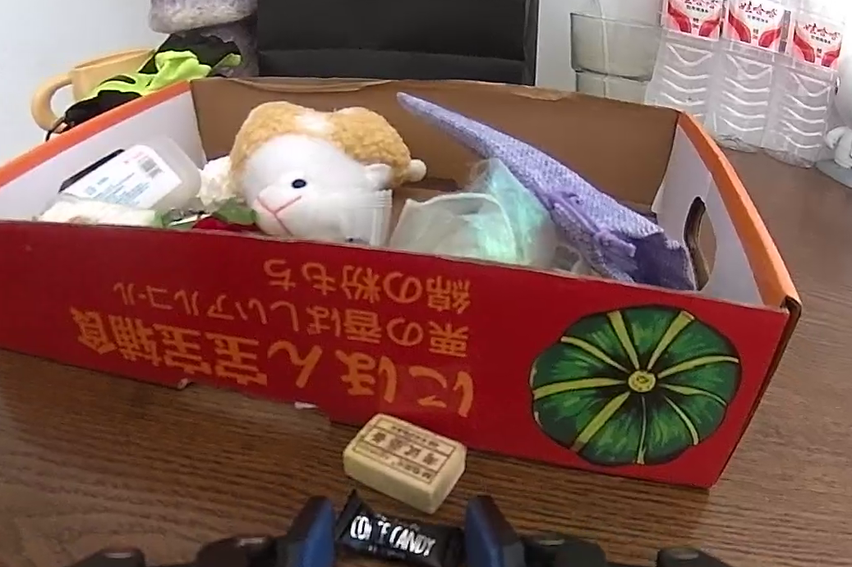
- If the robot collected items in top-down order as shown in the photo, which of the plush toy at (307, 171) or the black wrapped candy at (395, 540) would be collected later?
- The black wrapped candy.
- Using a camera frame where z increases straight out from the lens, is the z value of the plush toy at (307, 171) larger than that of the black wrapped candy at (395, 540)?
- Yes.
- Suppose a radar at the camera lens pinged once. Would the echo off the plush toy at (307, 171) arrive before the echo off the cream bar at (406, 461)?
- No.
